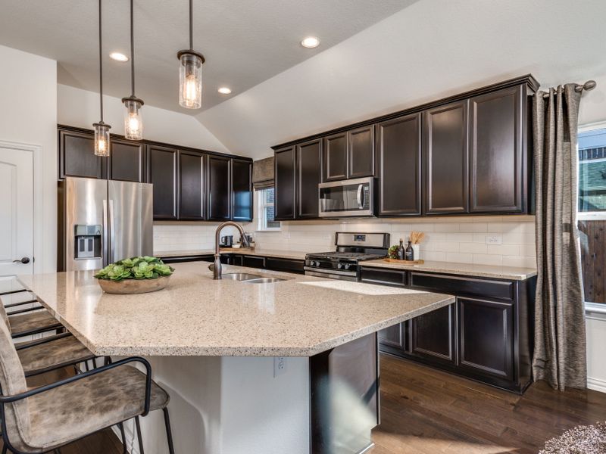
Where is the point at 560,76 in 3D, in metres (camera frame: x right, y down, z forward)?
(1.97, -1.15, 2.76)

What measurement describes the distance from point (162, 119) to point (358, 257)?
136 inches

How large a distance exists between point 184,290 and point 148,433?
695 mm

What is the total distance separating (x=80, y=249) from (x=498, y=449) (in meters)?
3.91

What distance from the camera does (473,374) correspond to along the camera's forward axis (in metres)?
2.77

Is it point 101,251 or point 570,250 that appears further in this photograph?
point 101,251

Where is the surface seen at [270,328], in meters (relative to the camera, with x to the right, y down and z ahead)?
(-0.11, 0.33, 1.14)

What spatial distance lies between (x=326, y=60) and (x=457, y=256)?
7.58 feet

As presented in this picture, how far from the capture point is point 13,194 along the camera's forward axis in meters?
3.39

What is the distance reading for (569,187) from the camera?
2646mm

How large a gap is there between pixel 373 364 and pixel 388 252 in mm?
1948

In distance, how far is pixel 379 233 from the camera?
156 inches

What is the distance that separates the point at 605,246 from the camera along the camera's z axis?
2.73 m

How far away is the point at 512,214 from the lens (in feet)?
9.08

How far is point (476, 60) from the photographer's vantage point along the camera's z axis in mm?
2913

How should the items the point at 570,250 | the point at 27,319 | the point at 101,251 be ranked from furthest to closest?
the point at 101,251 → the point at 570,250 → the point at 27,319

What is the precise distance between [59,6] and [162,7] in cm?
81

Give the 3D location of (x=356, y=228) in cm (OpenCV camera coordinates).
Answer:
(64, 1, 426)

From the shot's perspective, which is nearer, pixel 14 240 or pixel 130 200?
pixel 14 240

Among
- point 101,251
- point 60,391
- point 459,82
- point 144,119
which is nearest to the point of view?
point 60,391

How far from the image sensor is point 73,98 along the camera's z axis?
417 centimetres

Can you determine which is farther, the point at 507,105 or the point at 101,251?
the point at 101,251

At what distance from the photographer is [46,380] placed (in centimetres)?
268
